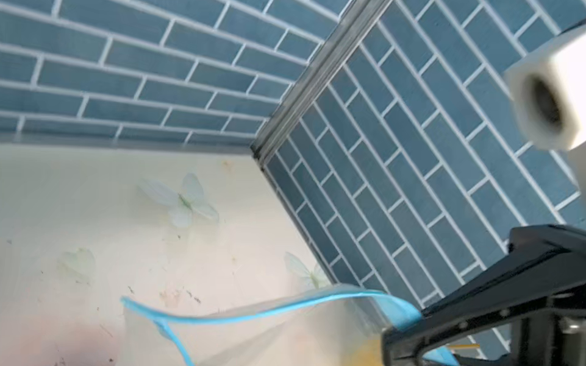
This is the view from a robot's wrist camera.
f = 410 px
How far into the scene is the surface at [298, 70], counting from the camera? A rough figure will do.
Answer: 78 cm
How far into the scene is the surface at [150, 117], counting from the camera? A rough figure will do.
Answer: 65 cm
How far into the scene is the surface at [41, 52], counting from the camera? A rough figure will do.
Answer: 49 cm
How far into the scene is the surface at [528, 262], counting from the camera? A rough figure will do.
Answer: 15 cm
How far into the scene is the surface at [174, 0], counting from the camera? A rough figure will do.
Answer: 54 cm
